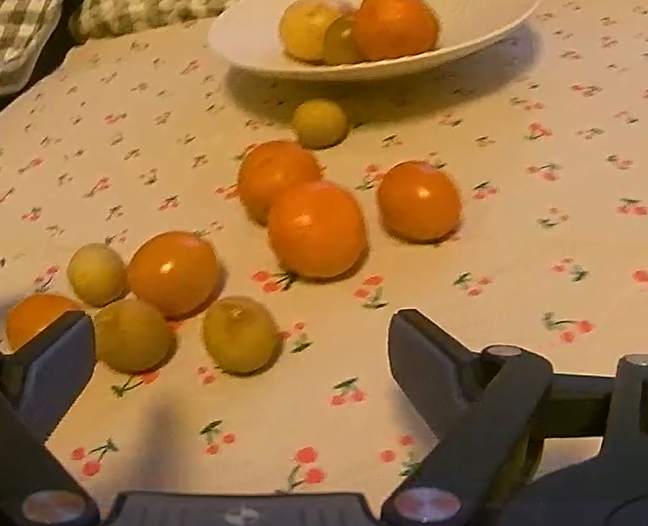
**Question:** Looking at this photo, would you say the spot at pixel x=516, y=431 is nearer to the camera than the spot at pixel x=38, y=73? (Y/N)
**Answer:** Y

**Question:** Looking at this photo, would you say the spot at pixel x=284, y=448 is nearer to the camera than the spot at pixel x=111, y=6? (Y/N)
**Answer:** Y

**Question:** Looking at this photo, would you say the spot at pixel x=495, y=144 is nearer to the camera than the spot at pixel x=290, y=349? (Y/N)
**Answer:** N

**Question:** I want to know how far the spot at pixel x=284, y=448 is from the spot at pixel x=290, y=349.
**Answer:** 42 millimetres

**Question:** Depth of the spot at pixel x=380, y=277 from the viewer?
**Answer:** 243 millimetres

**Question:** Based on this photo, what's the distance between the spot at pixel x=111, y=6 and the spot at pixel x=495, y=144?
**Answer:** 396 millimetres

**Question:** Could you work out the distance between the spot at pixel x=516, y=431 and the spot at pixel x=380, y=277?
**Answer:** 167 millimetres

